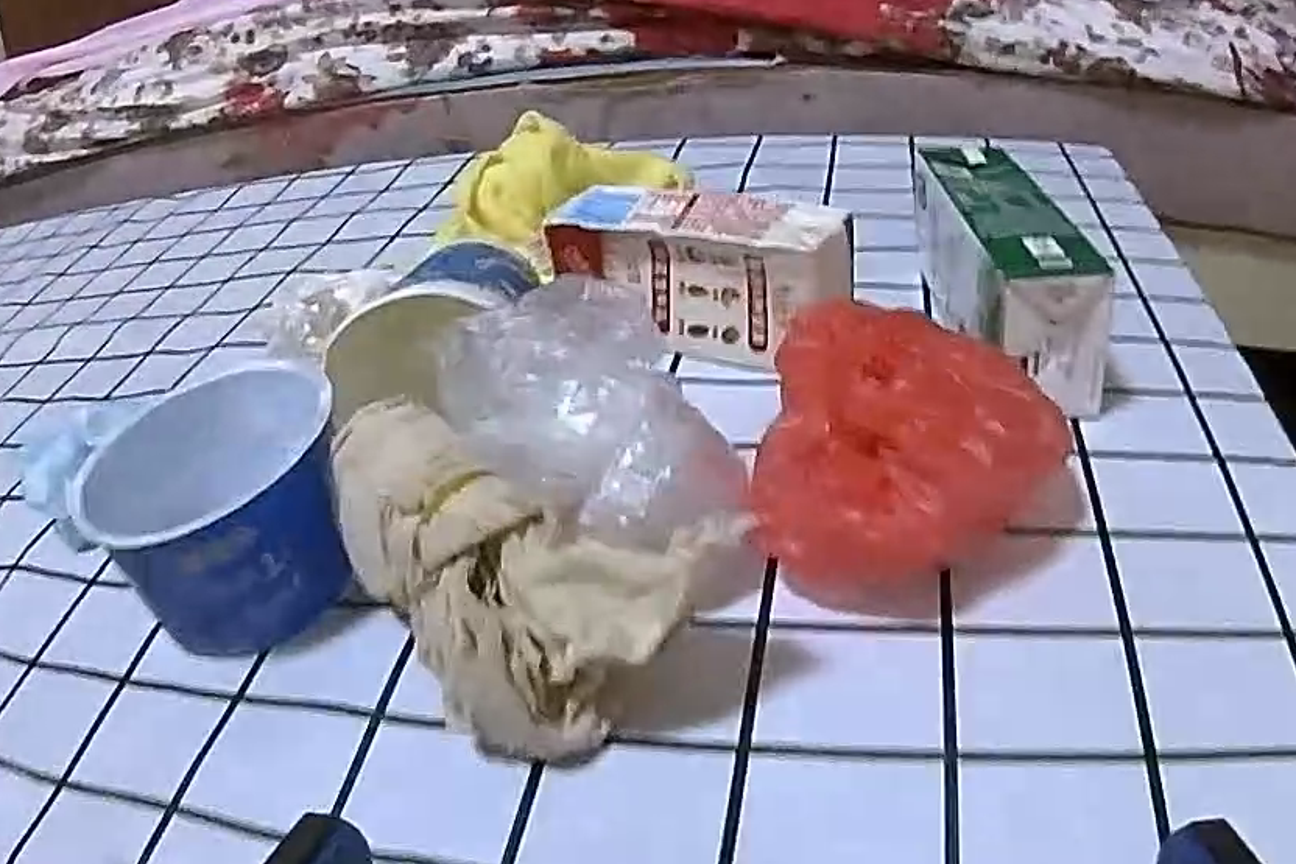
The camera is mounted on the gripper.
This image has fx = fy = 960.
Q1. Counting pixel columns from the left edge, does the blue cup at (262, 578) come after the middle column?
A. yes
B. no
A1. B.

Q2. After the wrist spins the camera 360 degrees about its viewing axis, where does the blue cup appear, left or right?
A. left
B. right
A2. A.

